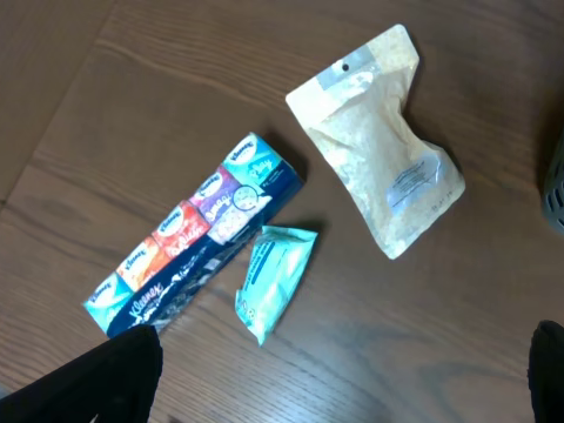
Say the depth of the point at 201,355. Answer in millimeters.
448 millimeters
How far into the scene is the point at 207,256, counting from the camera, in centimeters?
41 centimeters
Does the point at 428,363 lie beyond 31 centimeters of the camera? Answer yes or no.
Yes
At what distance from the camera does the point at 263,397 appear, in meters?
0.42 meters
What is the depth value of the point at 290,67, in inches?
20 inches
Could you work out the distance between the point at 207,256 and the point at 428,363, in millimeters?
258 millimeters
